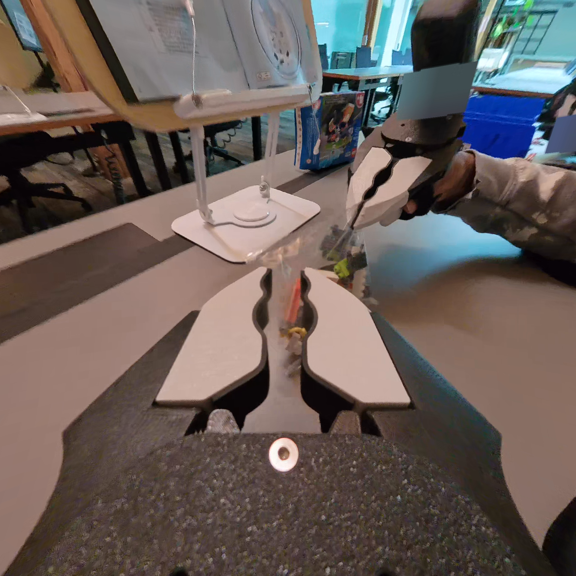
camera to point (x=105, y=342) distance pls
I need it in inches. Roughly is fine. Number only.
9
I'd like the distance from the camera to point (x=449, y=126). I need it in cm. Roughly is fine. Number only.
23
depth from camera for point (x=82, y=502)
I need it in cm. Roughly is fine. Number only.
5
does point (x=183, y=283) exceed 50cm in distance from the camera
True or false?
false
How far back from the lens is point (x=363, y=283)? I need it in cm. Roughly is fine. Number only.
24
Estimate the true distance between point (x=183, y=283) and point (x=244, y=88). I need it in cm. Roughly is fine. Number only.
24
